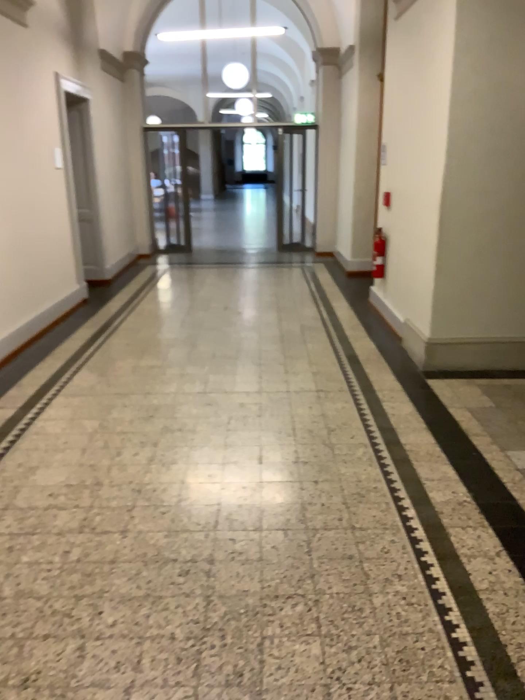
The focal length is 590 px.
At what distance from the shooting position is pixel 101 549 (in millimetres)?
2461

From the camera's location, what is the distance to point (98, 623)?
6.80 ft

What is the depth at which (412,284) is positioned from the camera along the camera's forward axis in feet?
15.7

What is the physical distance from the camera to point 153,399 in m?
4.00

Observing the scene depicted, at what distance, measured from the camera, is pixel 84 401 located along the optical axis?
13.0 feet

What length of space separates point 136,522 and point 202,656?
83 centimetres

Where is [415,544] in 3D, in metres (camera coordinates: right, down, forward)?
(0.65, 0.84, 2.46)

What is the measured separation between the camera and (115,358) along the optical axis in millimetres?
4797

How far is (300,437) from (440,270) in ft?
5.79

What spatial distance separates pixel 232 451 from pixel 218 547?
2.81 feet

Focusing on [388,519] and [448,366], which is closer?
[388,519]

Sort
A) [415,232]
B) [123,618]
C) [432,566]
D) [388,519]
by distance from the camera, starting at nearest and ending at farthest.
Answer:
1. [123,618]
2. [432,566]
3. [388,519]
4. [415,232]

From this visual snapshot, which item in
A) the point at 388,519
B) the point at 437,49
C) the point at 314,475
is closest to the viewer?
the point at 388,519

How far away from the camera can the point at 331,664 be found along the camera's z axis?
6.25 ft

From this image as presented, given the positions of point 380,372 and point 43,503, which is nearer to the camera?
point 43,503

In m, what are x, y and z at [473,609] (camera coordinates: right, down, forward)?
(0.76, 0.96, 2.11)

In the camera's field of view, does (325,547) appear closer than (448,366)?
Yes

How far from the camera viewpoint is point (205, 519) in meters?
2.66

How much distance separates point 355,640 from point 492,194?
3298 millimetres

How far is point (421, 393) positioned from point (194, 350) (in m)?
1.93

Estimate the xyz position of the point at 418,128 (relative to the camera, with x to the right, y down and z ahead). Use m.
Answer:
(1.24, -1.69, 4.65)

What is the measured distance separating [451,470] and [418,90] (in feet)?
10.4

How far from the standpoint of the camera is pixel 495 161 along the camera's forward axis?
4137mm
